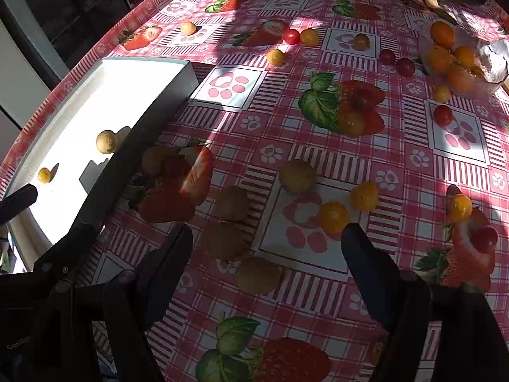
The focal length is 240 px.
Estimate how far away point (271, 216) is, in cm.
17.2
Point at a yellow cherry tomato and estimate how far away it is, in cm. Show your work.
Location: (364, 196)
Endpoints: (364, 182), (364, 211)
Span in pixels = 211 − 182 = 29 px
Physical span ≈ 1.9 cm
Depth = focal length × physical span / span in pixels = 240 × 1.9 / 29 = 15.7 cm
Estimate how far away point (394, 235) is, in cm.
14.9
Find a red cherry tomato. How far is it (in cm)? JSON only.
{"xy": [292, 35], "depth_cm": 27.0}
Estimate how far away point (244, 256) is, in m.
0.159
